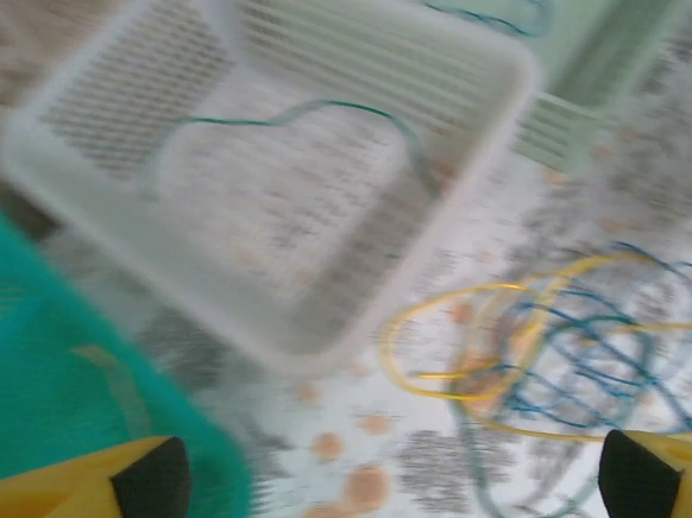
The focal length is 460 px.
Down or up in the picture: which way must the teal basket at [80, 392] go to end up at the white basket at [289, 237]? up
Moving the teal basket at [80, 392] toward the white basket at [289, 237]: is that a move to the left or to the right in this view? right
